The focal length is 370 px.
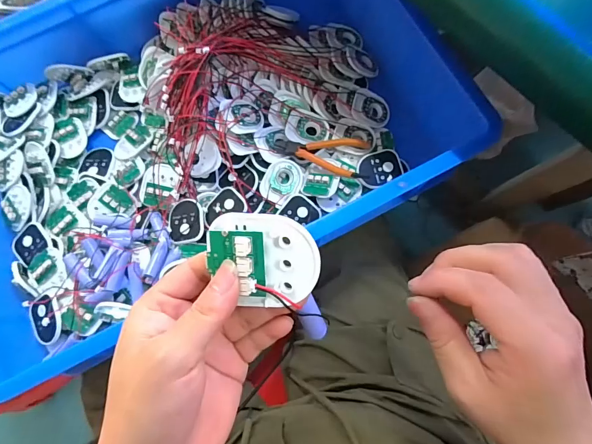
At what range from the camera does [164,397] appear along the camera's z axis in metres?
0.157

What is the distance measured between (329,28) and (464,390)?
0.505m

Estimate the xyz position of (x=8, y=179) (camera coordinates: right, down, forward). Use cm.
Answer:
(-37.1, -5.5, 47.3)

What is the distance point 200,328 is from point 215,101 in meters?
0.366

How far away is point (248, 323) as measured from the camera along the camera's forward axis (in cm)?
20.6

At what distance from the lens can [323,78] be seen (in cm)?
49.5

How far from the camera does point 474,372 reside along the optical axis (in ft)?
0.578

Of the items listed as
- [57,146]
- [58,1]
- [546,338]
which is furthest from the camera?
[57,146]

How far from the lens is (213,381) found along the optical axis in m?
0.199

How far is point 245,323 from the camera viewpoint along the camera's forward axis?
20.6cm

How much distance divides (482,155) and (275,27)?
0.673 metres

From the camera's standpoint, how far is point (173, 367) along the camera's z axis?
0.522 ft

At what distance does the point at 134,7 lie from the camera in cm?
49.4

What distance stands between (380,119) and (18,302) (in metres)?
0.509

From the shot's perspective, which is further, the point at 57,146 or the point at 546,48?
the point at 57,146

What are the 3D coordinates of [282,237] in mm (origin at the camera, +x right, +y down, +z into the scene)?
(-6, 7, 181)

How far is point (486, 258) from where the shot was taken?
0.592 ft

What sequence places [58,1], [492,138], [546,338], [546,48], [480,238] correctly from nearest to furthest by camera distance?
[546,338]
[546,48]
[492,138]
[58,1]
[480,238]

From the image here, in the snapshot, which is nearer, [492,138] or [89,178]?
[492,138]

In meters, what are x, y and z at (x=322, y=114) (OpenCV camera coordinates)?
(0.036, -0.146, 0.495)

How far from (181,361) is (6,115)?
51.6 cm

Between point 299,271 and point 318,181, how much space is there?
29.5cm

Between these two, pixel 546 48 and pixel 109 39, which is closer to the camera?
pixel 546 48
